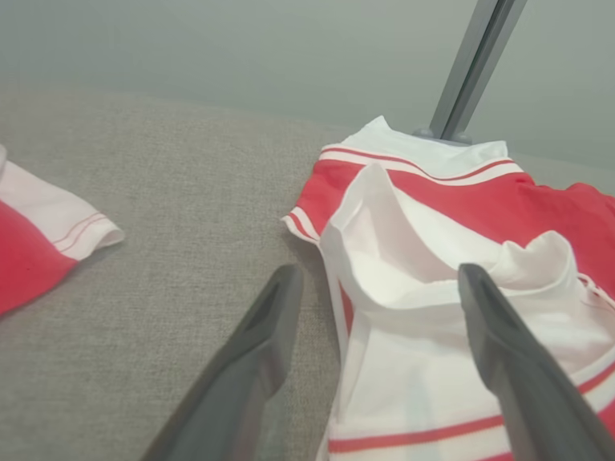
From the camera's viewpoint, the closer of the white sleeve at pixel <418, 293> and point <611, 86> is the white sleeve at pixel <418, 293>.
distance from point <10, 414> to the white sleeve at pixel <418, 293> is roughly 0.137m
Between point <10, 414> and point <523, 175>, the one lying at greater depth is point <523, 175>.
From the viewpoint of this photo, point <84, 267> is 0.185m away.
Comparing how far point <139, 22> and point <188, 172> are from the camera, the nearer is point <188, 172>.
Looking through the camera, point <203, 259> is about 0.196m away.
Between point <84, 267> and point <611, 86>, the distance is 0.768m.
